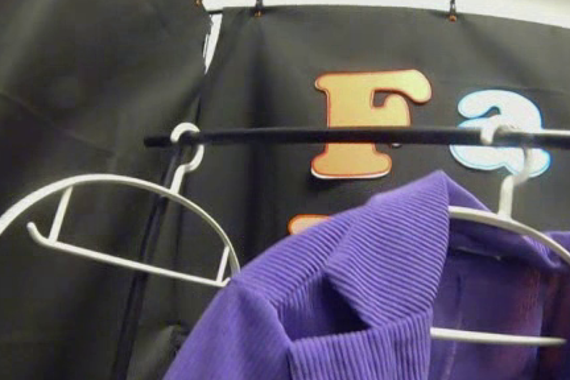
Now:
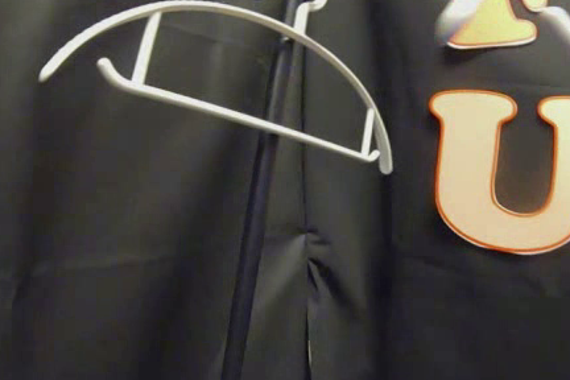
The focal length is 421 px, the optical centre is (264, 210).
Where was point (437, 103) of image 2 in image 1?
[295, 224]
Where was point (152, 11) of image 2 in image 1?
[66, 186]
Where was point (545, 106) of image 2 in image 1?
hidden
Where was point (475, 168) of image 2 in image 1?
hidden
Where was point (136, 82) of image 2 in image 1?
[51, 240]
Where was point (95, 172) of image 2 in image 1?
[1, 265]
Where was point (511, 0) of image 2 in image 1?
[375, 135]
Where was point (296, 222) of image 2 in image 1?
[166, 315]
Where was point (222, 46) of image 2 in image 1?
[117, 157]
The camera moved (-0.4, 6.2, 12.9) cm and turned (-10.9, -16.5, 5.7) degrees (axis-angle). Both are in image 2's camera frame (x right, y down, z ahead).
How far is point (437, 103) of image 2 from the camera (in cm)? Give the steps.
In image 1: (295, 224)
Lens distortion: too large to triangulate
Estimated depth ≈ 69.4 cm
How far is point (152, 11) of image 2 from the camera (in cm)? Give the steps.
In image 1: (66, 186)
Lens distortion: too large to triangulate
Estimated depth ≈ 23.1 cm
